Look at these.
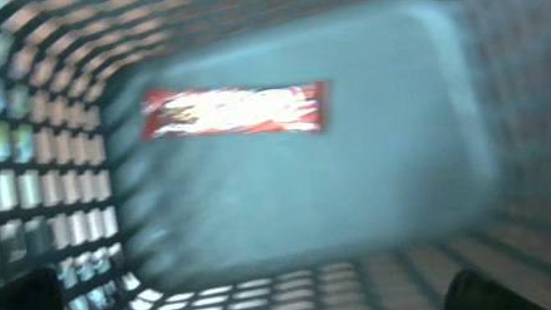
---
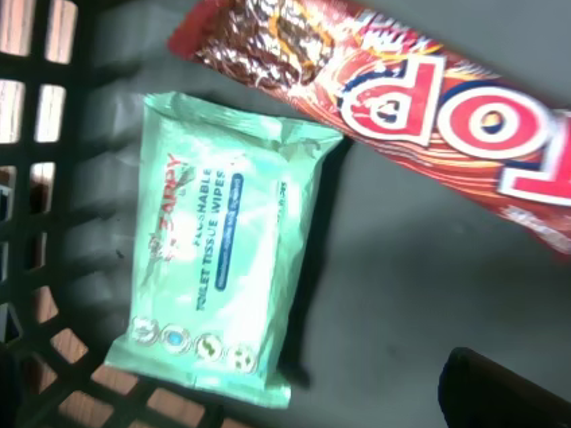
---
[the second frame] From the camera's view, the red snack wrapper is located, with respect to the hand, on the right.
